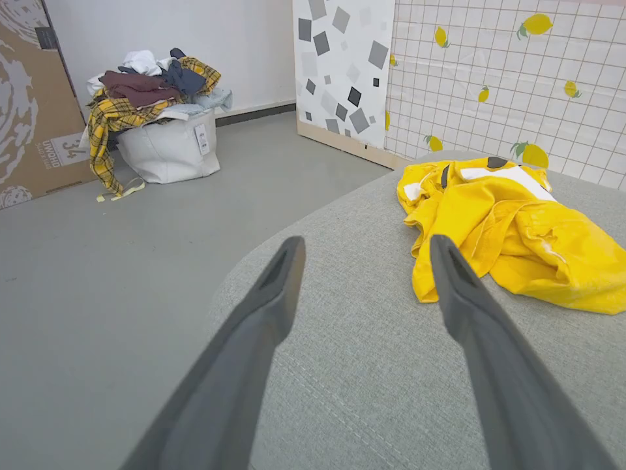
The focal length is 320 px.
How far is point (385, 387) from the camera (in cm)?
22.1
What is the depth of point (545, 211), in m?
0.301
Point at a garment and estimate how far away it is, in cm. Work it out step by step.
Location: (143, 89)
Endpoints: (138, 106), (141, 74)
Size in the image = sqrt((141 - 138)**2 + (106 - 74)**2) = 32 px
Physical size ~ 10.0 cm
Depth = focal length * physical size / size in the image = 320 * 10.0 / 32 = 100.0 cm
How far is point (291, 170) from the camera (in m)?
1.386
